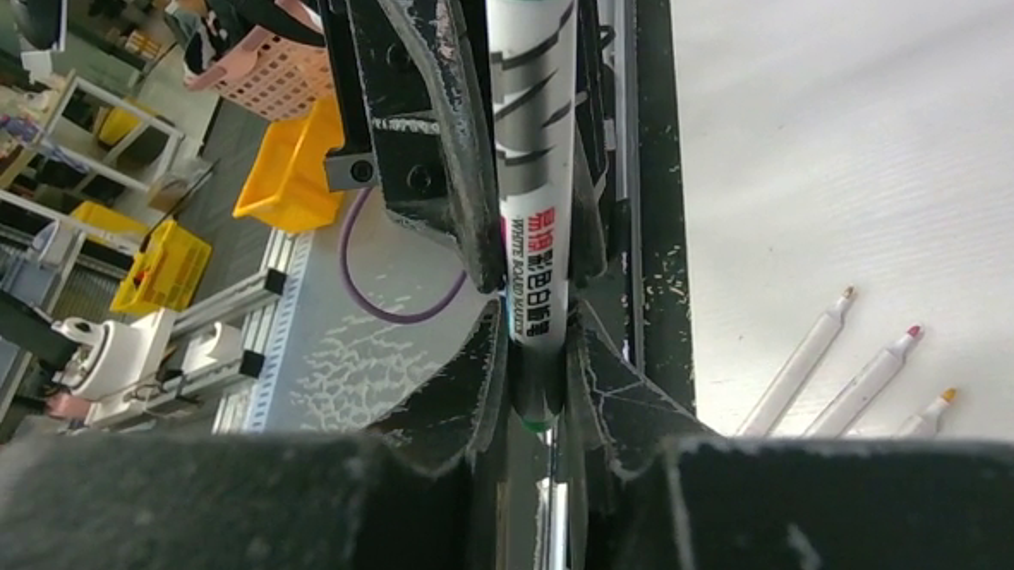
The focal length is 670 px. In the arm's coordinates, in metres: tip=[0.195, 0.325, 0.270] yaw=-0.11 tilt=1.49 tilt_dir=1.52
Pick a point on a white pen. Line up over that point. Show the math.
White pen: at (772, 406)
Where the gripper would land: (872, 500)
Error right in the image ~ -0.041 m
Error up in the image ~ 0.057 m
Image right, in the arm's axes = (cos(yaw), sin(yaw)) = (cos(-0.11), sin(-0.11)) = (0.994, -0.110)
Image up, in the arm's axes = (-sin(yaw), cos(yaw)) = (0.110, 0.994)
Move = error right * image right + error up * image up = -0.041 * (0.994, -0.110) + 0.057 * (0.110, 0.994) = (-0.034, 0.061) m
Goal = tip + move = (0.195, 0.325) + (-0.034, 0.061) = (0.161, 0.386) m
Length of the move = sqrt((-0.034)**2 + 0.061**2) = 0.070 m
Already lined up (within 0.02 m)? 0.070 >= 0.02, so no
